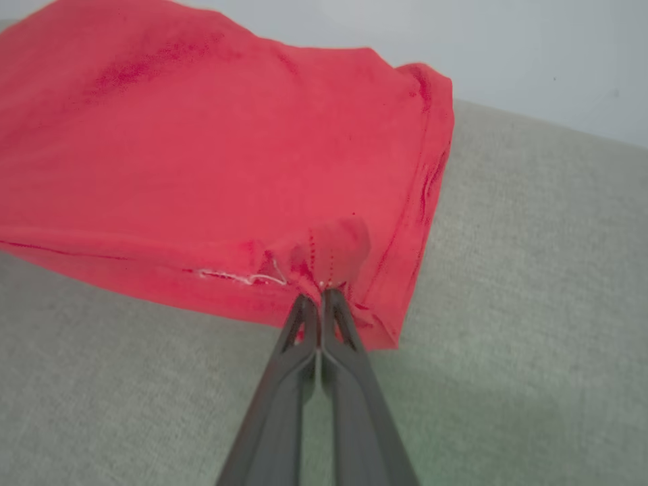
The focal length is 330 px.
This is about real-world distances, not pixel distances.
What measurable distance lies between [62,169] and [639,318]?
1.195 ft

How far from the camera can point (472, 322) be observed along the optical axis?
0.179 metres

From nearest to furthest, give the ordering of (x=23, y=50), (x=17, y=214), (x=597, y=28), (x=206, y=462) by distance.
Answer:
1. (x=206, y=462)
2. (x=17, y=214)
3. (x=23, y=50)
4. (x=597, y=28)

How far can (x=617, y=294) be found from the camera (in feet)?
0.620

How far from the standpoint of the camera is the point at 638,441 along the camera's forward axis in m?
0.152

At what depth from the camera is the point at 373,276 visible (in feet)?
0.582

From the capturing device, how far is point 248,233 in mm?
191

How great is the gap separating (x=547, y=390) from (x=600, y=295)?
0.067 meters

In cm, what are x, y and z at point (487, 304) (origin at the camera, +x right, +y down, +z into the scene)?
(8.9, 3.3, 18.4)

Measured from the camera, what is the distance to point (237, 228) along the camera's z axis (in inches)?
7.59

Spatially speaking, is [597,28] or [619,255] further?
[597,28]

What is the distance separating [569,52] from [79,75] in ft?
1.573

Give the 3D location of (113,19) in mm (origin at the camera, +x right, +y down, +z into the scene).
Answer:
(-180, -191, 269)

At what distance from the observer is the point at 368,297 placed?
6.92 inches

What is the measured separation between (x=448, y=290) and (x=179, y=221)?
160mm

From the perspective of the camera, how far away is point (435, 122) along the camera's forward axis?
235 mm

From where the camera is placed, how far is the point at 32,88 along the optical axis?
24.6 centimetres

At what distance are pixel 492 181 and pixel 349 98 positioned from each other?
11.8cm

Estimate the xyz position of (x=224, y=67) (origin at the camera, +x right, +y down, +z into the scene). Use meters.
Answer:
(-0.083, -0.146, 0.271)

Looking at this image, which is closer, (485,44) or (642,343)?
(642,343)

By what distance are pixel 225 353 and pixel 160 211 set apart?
95 mm

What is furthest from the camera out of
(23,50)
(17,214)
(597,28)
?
(597,28)

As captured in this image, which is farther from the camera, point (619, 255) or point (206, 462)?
point (619, 255)
